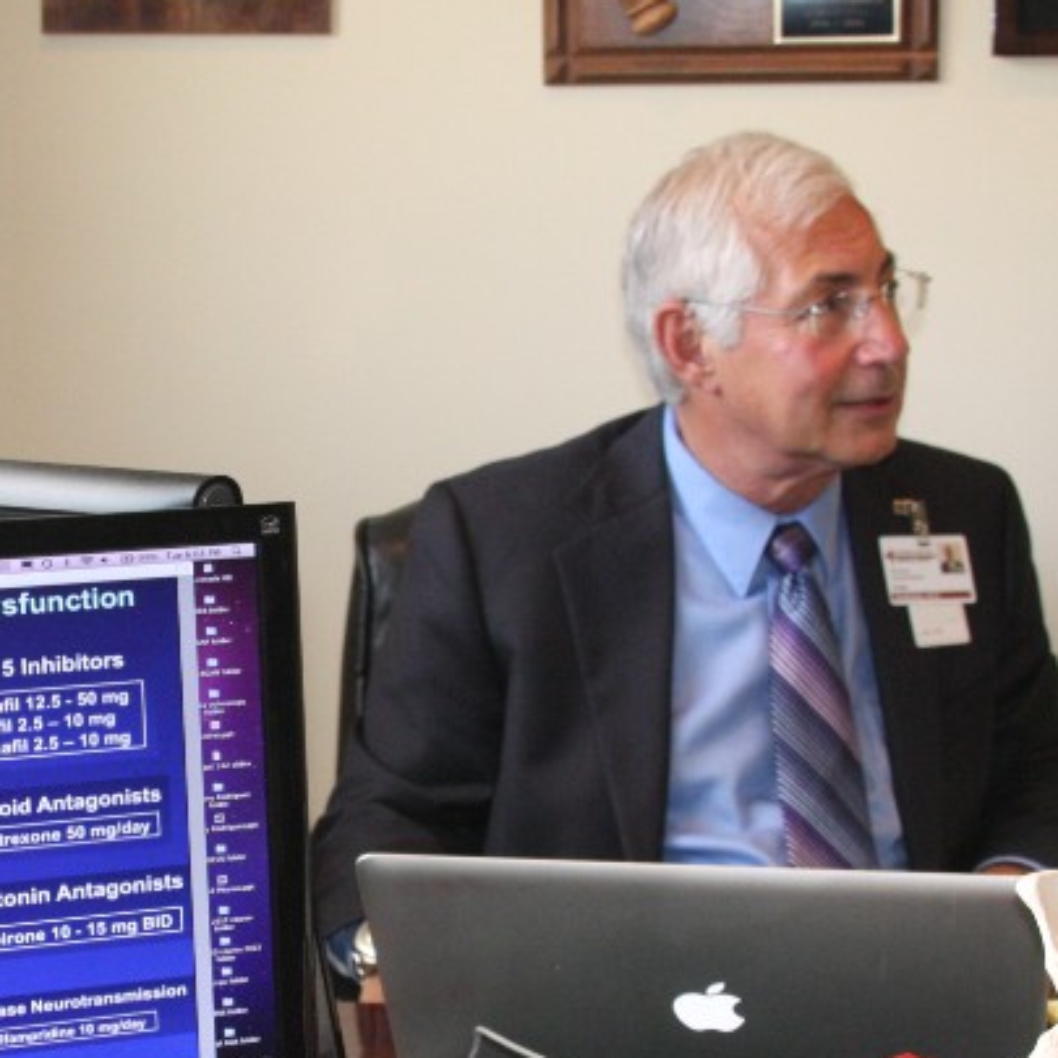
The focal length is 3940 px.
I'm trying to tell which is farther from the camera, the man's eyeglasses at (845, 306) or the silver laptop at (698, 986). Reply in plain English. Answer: Of the man's eyeglasses at (845, 306) and the silver laptop at (698, 986), the one with the larger depth is the man's eyeglasses.
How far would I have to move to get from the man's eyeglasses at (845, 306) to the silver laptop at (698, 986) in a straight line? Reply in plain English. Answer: The straight-line distance between the man's eyeglasses at (845, 306) and the silver laptop at (698, 986) is 87 centimetres.
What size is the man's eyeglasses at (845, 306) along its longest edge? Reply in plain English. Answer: Lengthwise, the man's eyeglasses at (845, 306) comes in at around 16 centimetres.
